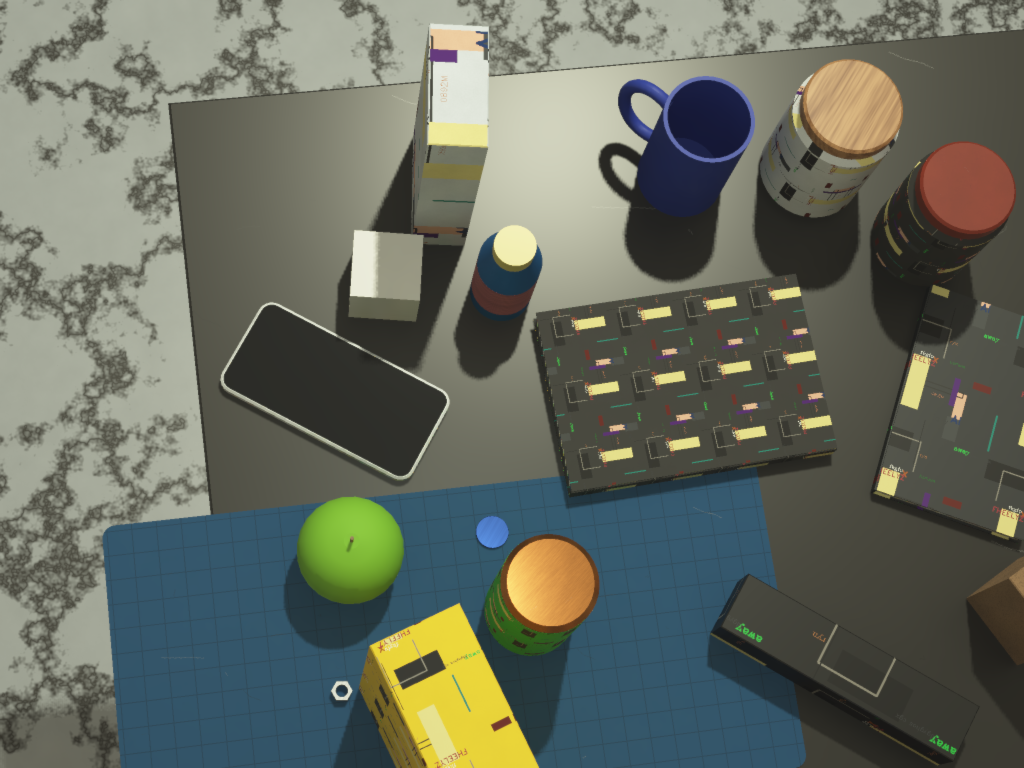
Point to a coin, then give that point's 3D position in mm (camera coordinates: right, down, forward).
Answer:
(492, 532), at (-14, 108, 1364)

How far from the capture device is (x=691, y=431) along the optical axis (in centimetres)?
138.7

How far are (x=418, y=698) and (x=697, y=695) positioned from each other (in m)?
0.307

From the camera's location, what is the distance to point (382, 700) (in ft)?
3.904

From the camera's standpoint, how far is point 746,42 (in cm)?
251.6

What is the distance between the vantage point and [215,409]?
4.495 feet

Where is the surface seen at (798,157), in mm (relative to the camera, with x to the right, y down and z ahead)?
(210, -166, 1378)

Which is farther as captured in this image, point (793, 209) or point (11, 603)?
point (11, 603)

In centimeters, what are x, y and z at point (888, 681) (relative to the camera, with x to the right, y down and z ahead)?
(26.6, 21.0, 133.0)

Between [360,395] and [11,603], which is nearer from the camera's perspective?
[360,395]

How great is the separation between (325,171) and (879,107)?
0.414 metres

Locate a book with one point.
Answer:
(960, 417)

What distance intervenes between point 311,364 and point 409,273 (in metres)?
0.099

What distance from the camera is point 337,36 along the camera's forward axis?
2455mm

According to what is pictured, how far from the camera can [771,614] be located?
1.334m

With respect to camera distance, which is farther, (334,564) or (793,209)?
(793,209)

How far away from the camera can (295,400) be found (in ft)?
4.494

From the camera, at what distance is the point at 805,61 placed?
149.7 cm

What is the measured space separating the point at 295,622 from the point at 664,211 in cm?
42.0
